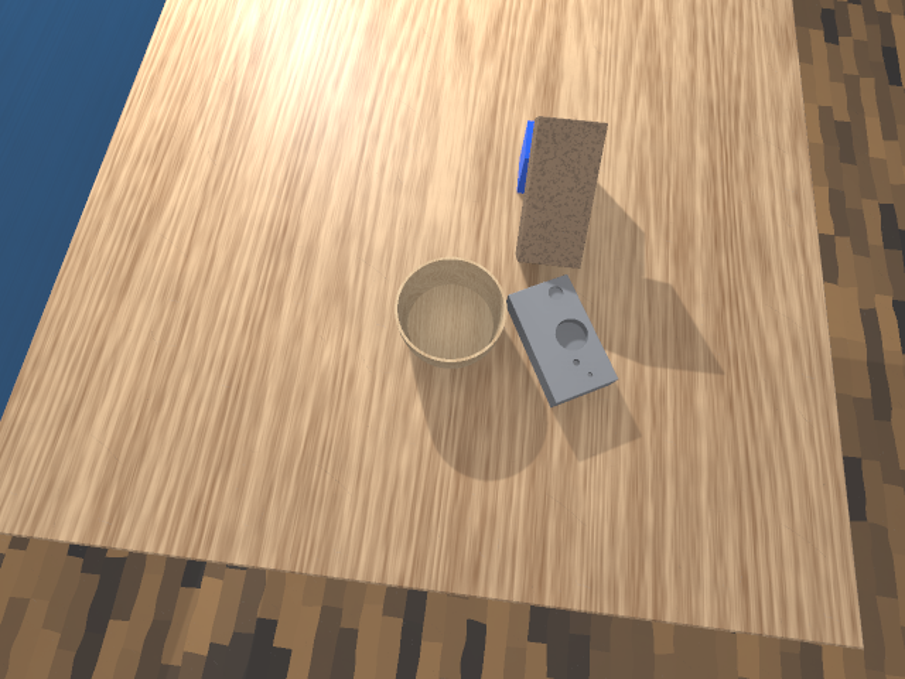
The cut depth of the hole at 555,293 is 0.3 centimeters.
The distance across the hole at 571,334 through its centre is 3.1 centimeters.
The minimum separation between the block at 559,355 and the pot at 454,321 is 1.0 centimeters.
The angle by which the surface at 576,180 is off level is 38 degrees.
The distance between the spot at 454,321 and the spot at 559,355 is 10.6 centimeters.
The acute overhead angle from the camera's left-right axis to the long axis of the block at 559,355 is 69 degrees.
